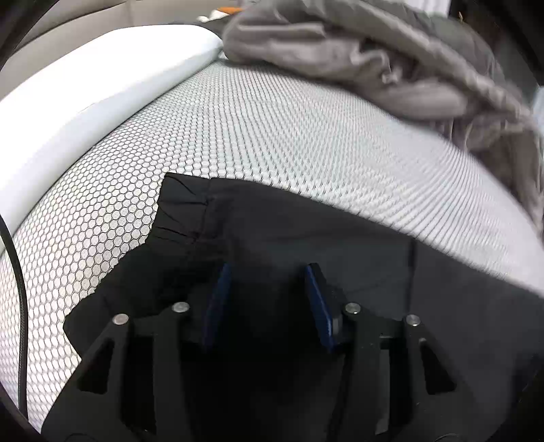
Estimate depth: pixel [226, 209]. Measure in cm. Answer in JSON.
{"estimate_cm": 16.7}
Find the distance between pixel [226, 209] and pixel [170, 75]. Measure in cm. Answer in JSON.
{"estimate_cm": 34.9}
What depth does the camera see pixel [170, 75] at (cm)? Answer in JSON.
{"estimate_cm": 31.6}
Depth estimate for pixel [329, 44], please. Measure in cm. Answer in JSON.
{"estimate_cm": 30.6}
how far apart pixel [165, 194] and pixel [148, 75]
Measure in cm. Answer in JSON.
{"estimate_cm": 28.2}
